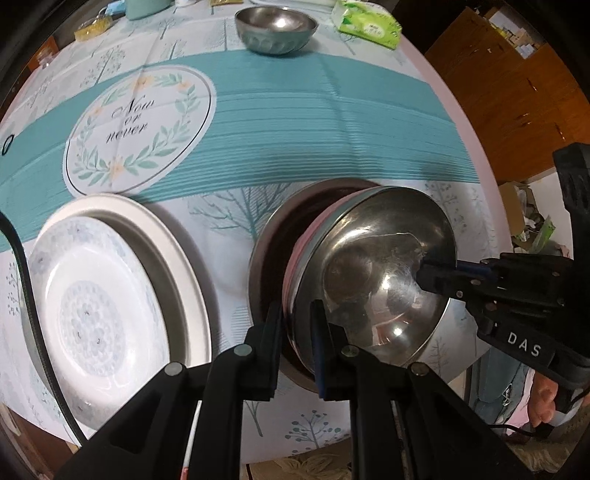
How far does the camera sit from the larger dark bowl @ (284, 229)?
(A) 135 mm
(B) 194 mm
A

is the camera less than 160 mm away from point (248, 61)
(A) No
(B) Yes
A

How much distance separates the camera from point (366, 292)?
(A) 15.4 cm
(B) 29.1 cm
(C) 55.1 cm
A

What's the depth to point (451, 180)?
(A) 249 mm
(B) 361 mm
A

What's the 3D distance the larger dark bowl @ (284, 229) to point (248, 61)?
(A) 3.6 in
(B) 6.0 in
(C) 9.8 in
C

